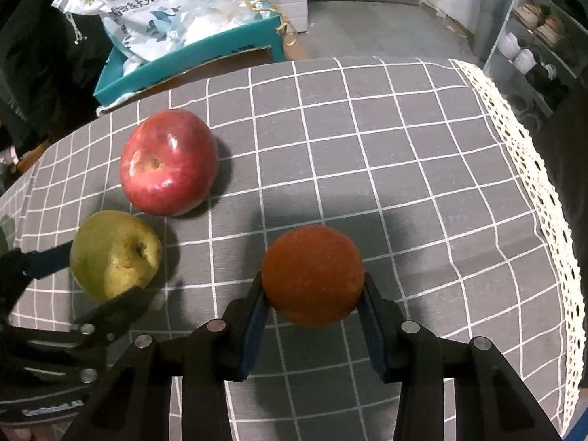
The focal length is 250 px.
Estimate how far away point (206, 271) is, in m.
0.16
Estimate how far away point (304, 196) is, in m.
0.18
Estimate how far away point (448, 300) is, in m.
0.14
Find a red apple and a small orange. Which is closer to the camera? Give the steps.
Red apple: at (169, 157), depth ≈ 12.8 cm
Small orange: at (311, 270), depth ≈ 9.3 cm
Comparison: 9.3 < 12.8
Closer to the camera: small orange
